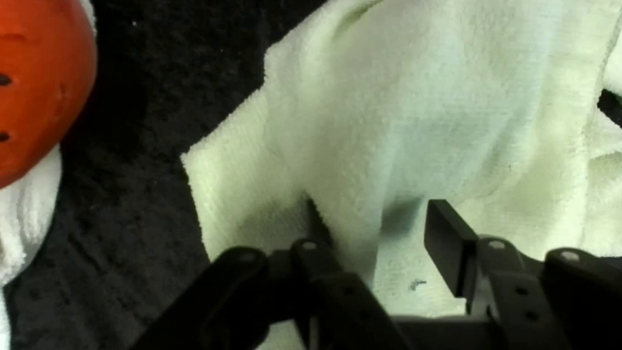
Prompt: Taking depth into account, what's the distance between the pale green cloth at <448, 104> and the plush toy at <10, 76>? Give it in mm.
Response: 135 millimeters

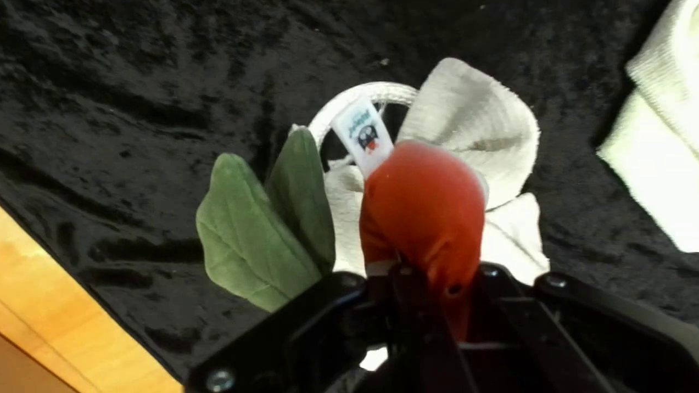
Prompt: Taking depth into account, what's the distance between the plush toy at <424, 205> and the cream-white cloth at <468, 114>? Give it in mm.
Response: 142 millimeters

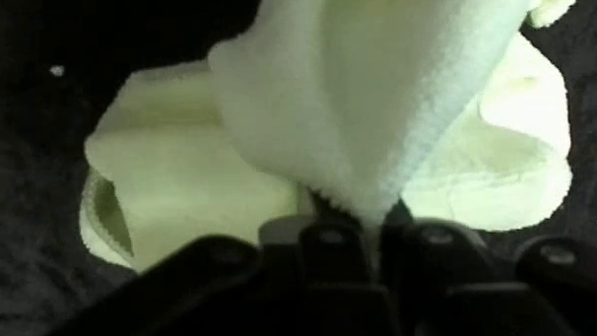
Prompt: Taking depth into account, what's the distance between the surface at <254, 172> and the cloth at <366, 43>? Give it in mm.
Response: 40 millimeters

